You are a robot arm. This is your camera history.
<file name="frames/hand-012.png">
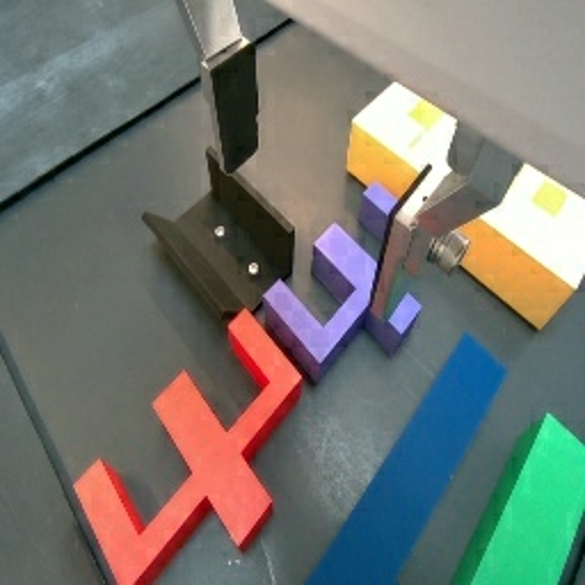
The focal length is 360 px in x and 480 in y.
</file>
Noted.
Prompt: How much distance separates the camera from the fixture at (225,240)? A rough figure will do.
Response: 36 centimeters

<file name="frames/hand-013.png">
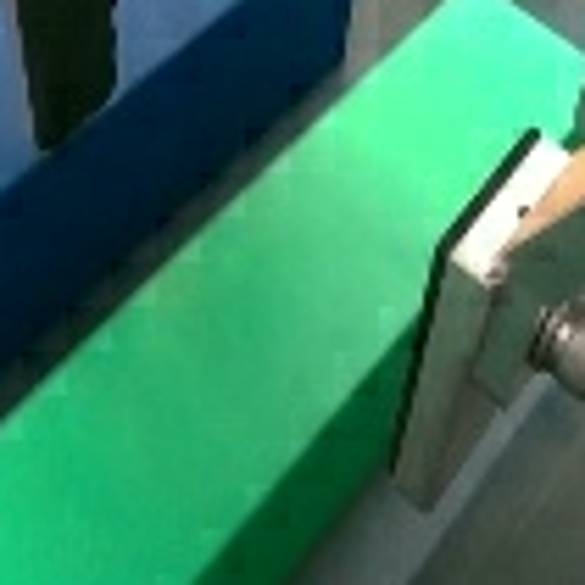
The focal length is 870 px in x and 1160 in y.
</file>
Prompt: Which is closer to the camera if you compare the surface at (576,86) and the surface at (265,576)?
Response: the surface at (265,576)

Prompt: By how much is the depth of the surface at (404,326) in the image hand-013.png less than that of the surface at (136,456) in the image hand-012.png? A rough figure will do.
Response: 12 centimeters

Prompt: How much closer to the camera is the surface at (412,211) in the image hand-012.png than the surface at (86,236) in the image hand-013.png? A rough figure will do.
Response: 8 centimeters

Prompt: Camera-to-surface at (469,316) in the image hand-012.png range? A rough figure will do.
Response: 33 centimeters

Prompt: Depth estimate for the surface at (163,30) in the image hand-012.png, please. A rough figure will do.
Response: 46 centimeters

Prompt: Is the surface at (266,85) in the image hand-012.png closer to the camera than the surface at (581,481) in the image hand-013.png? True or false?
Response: false

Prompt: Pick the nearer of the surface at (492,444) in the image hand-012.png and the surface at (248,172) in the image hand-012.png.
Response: the surface at (492,444) in the image hand-012.png

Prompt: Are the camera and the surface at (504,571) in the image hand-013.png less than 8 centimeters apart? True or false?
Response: false

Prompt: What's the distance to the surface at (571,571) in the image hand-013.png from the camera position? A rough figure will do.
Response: 14 centimeters

